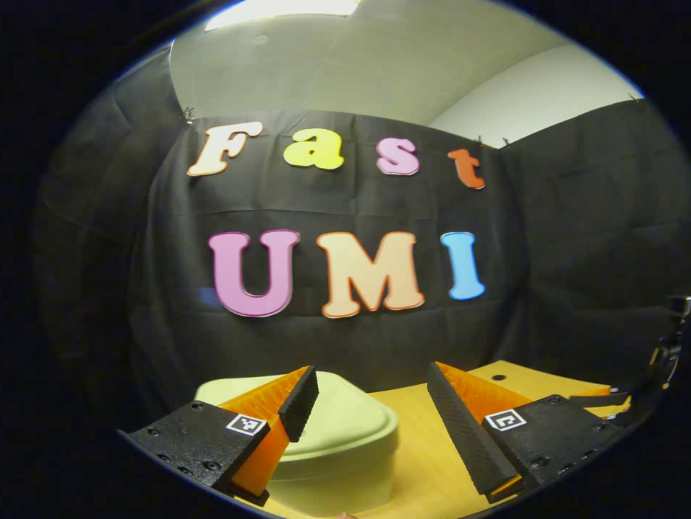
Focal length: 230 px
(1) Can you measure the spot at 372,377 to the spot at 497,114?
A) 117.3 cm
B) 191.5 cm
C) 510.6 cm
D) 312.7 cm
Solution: B
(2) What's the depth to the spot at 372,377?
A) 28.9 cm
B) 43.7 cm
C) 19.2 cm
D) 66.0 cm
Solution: D
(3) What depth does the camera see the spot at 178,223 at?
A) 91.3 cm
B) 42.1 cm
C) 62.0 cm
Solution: C
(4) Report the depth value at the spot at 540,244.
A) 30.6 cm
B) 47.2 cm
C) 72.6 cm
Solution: C
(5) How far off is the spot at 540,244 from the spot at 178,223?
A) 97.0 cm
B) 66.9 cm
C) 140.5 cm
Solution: C
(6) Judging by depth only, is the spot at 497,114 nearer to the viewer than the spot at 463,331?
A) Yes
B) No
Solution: B
